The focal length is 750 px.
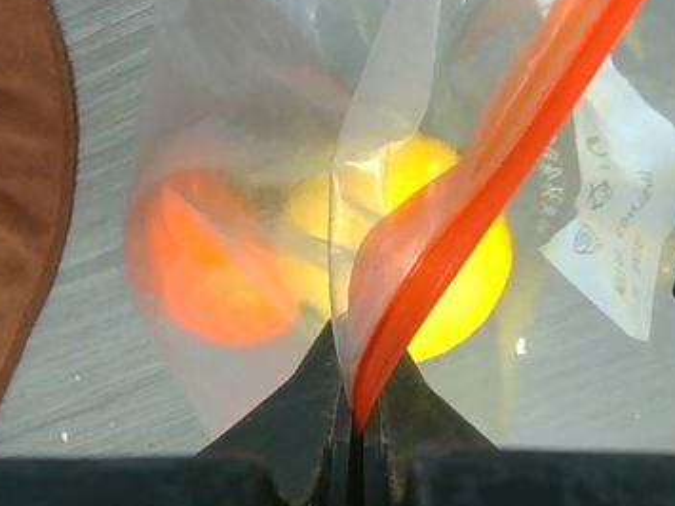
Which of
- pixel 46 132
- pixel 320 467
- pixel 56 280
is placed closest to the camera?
pixel 320 467

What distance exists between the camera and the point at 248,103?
0.339 meters

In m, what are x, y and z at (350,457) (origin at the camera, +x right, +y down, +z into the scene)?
(0.002, 0.024, 0.089)

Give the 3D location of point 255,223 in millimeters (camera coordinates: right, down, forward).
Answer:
(-36, -13, 338)

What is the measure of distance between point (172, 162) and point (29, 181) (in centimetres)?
6.9

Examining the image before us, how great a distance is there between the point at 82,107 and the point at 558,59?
28.5 centimetres

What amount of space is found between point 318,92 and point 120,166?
0.331 ft

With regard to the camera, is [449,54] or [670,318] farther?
[670,318]

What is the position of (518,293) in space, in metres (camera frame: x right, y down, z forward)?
(0.088, 0.020, 0.361)

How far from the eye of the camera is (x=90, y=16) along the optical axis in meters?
0.339

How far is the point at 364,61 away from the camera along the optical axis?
334 millimetres

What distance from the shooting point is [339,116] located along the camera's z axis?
0.332m

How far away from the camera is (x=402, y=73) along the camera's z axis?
326 mm

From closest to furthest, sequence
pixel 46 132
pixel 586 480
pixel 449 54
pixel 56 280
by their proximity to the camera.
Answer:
pixel 586 480 → pixel 449 54 → pixel 46 132 → pixel 56 280

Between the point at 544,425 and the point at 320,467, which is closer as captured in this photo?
the point at 320,467

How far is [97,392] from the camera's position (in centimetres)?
38.4

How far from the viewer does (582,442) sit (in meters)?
0.381

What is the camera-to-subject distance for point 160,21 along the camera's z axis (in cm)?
33.8

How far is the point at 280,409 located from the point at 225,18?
27.1 cm

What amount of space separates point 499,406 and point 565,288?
70 mm

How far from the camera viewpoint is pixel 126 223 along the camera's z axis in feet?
1.186

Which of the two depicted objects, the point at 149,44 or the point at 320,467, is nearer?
the point at 320,467

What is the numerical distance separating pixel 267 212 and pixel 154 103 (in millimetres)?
74
